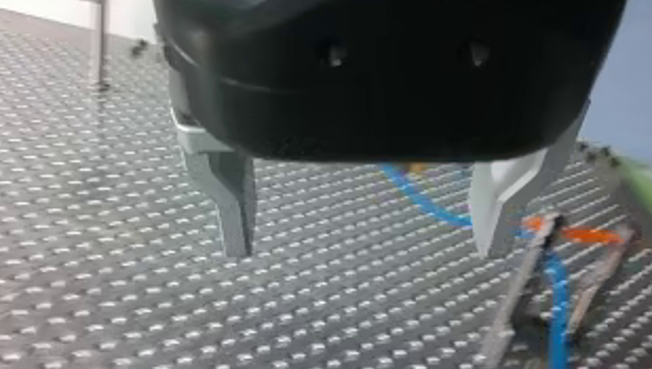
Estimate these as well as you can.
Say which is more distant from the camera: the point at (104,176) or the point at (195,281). point at (104,176)
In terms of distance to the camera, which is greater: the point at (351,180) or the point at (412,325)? point at (351,180)
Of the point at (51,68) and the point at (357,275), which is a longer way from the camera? point at (51,68)
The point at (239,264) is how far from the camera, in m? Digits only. 0.415
